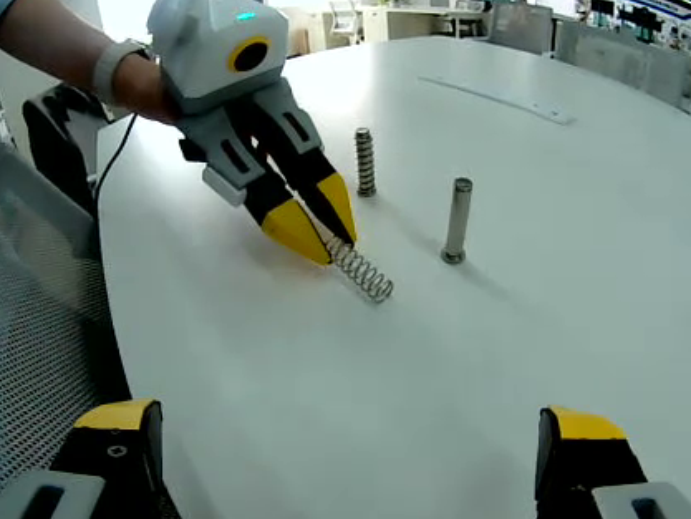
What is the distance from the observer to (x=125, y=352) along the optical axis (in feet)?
0.64

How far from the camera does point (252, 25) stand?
0.513 feet

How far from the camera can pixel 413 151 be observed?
36.1 cm

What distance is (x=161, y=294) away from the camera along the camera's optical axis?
0.23 m

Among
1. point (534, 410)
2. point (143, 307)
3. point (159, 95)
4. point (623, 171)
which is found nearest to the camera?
point (534, 410)

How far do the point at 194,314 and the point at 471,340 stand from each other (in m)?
0.17

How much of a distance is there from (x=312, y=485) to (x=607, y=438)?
0.401ft

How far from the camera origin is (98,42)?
0.20 m

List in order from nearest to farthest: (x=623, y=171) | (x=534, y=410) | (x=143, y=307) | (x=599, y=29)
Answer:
(x=534, y=410)
(x=143, y=307)
(x=623, y=171)
(x=599, y=29)

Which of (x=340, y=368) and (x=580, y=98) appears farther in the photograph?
(x=580, y=98)

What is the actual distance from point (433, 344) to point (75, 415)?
0.727 ft

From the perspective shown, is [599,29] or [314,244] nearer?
[314,244]

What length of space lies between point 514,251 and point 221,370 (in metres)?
0.21

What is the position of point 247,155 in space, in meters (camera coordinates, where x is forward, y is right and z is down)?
(0.208, -0.061, -0.065)

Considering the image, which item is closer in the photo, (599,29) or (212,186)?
(212,186)

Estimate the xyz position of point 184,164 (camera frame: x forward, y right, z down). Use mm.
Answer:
(391, -198, -115)

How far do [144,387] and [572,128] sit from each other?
568 millimetres

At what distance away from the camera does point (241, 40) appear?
0.519 ft

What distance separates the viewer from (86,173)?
0.89m

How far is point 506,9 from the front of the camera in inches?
74.08

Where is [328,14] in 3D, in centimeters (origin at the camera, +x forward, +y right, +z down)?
(383.8, -20.8, -322.5)

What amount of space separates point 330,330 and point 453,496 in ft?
0.38

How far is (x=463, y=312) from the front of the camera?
203 mm
